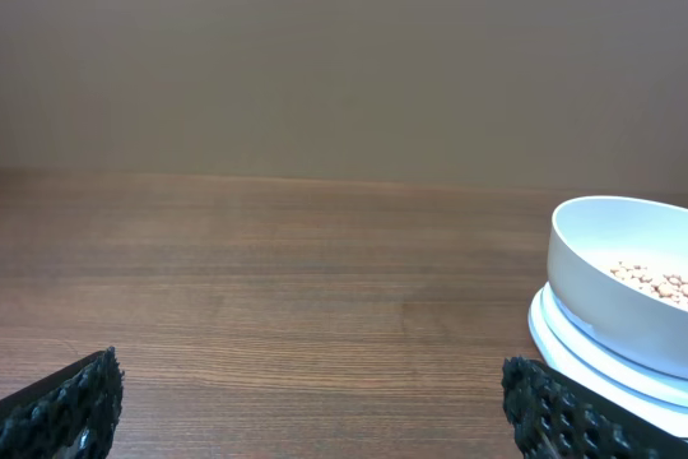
**quick check: the white bowl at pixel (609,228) left or right of the tool tip
(A) right
(B) left**
A

**quick check: the scale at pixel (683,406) left or right of the tool tip
(A) right
(B) left**
A

**up or down in the cam view to aim at the scale
(A) up
(B) down**
B

**Is the gripper going to be short of the scale even after moving 26 cm in the direction it points?
(A) No
(B) Yes**
A

